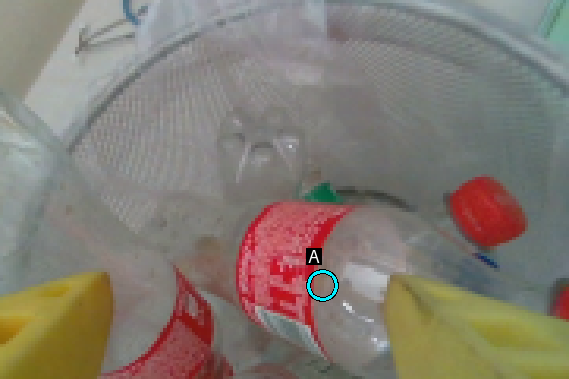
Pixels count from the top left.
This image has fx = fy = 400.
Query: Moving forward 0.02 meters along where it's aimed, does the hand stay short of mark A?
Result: Yes.
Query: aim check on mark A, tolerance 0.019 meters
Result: No.
